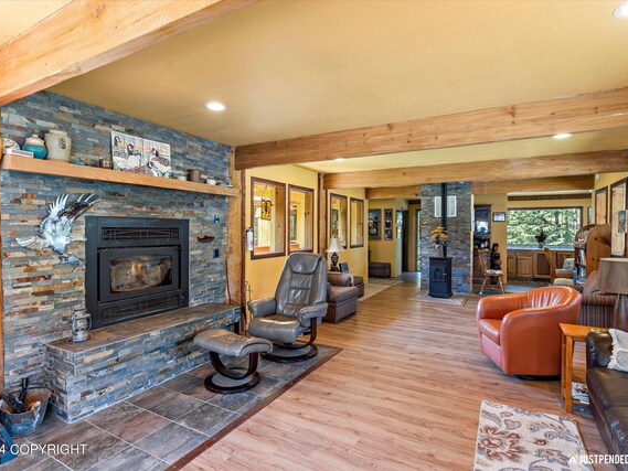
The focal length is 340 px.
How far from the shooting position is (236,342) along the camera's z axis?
302 cm

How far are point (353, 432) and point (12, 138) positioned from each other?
338 cm

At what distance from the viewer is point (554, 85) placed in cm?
259

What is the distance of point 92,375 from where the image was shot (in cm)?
269

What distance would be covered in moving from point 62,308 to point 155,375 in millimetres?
983

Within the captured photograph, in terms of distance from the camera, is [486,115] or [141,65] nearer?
[141,65]

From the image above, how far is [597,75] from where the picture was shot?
7.94 ft

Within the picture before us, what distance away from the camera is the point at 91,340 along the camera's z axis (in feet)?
9.46

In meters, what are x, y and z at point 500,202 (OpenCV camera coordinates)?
(4.79, -0.85, 8.73)

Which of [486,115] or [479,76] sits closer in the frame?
[479,76]

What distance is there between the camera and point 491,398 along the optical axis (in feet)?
9.50

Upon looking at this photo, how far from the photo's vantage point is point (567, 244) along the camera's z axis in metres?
9.44

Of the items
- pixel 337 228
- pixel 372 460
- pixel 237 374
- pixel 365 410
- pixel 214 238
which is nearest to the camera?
pixel 372 460

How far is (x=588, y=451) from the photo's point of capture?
7.13ft

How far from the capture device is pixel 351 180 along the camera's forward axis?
696cm

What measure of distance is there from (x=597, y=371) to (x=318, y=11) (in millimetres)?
2895

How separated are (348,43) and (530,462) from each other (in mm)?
2756

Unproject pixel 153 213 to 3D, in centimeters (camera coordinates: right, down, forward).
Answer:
(-172, -24, 371)

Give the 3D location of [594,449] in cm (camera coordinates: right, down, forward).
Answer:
(182, 139, 220)

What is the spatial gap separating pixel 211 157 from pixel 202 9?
11.0 ft

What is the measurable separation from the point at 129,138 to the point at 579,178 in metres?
8.02

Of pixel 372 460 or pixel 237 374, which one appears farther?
pixel 237 374

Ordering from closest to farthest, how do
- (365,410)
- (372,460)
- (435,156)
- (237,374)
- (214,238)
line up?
(372,460), (365,410), (237,374), (214,238), (435,156)
